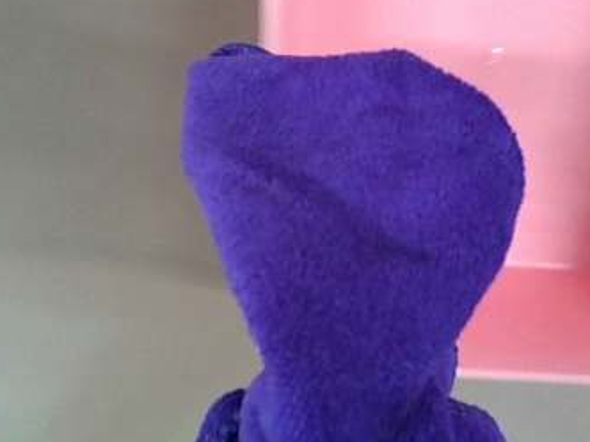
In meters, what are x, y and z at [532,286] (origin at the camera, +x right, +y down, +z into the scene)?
(0.159, 0.044, 0.448)

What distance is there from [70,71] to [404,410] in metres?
0.357

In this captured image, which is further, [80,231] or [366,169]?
[80,231]

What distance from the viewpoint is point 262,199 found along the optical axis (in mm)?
129

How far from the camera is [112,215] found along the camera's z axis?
18.57 inches

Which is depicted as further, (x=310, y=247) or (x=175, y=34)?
(x=175, y=34)

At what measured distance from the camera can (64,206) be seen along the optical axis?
47.0 centimetres

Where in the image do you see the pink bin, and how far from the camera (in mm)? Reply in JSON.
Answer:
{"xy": [557, 16], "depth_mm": 370}

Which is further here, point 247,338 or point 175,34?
point 247,338

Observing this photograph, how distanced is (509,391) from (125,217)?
1.028 ft

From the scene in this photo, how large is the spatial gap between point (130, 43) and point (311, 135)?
301 millimetres

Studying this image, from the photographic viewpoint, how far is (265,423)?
118 mm

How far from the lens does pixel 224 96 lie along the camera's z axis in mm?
141

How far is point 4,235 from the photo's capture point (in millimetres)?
487

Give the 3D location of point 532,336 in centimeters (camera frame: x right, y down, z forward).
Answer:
(14.5, 7.1, 41.1)

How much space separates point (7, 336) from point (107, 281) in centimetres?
9.6

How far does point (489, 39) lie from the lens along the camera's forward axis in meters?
0.381

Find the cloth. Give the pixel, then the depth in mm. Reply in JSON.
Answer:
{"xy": [352, 249], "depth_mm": 123}

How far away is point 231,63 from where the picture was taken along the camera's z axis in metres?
0.148
